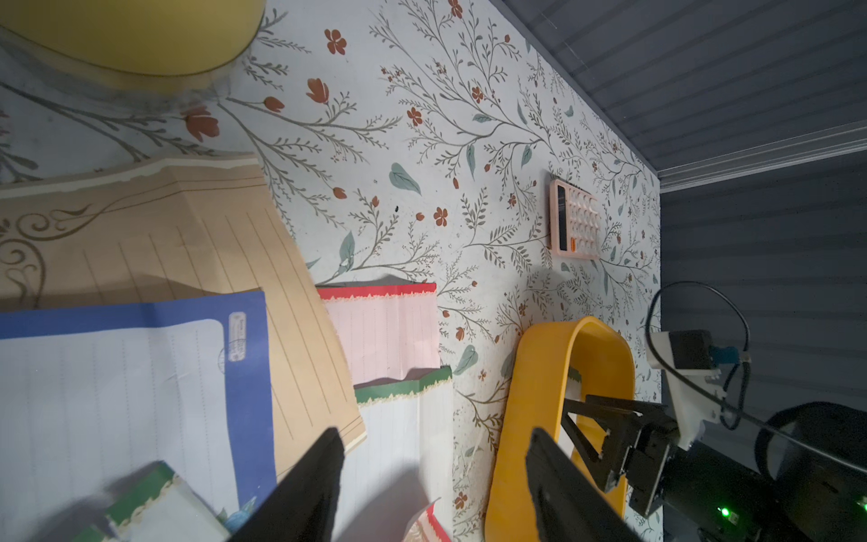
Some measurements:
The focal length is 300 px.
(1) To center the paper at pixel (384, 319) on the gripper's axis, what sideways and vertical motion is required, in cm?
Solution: It's 3.6 cm left and 4.2 cm down in the gripper's frame.
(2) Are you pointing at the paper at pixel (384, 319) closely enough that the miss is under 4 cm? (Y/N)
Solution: N
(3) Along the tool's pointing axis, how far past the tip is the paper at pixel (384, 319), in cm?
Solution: Looks like 12.2 cm.
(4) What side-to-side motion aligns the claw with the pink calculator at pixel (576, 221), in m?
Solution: Best guess: 0.186 m right.
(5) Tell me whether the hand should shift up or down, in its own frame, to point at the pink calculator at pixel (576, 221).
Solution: Move the gripper down.
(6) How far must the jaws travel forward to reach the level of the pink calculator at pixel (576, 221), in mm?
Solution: About 315 mm.
